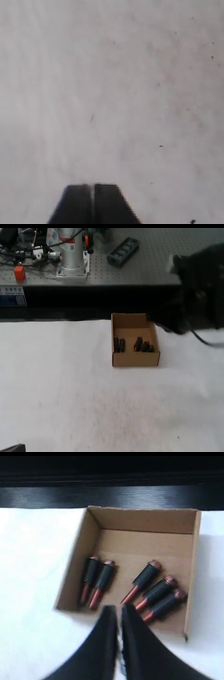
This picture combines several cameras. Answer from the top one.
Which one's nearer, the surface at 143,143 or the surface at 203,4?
The surface at 143,143.
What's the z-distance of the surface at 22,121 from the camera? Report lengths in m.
0.277 m.
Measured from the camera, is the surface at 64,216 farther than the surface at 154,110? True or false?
False.
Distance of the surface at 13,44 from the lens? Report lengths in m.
0.303 m.
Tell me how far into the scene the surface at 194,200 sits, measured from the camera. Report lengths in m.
0.294 m.
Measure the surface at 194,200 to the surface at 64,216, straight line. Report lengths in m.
0.211 m.
